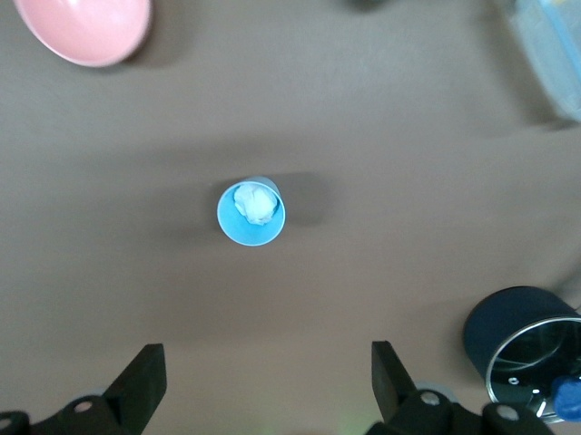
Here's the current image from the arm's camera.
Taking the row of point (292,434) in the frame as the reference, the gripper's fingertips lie above it.
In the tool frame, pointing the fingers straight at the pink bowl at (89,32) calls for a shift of 22.0 centimeters left and 24.5 centimeters up.
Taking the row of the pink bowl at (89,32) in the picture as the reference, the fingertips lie below it.
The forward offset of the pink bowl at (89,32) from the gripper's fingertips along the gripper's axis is 26.7 centimeters.
